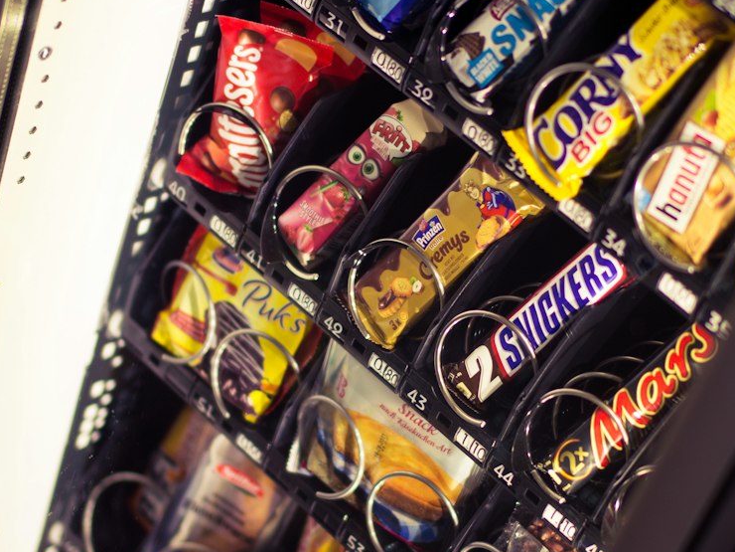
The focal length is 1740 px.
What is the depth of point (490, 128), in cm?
98.5
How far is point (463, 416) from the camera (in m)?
1.046
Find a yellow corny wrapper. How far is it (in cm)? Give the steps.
Position in the image: (600, 98)
Endpoints: (531, 179), (704, 6)
Size in the image = sqrt((704 - 531)**2 + (179 - 6)**2) = 245 px
Physical size ~ 13.7 cm
Distance from the camera = focal length * physical size / size in the image = 1740 * 13.7 / 245 = 97.3 cm
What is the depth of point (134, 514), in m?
1.346
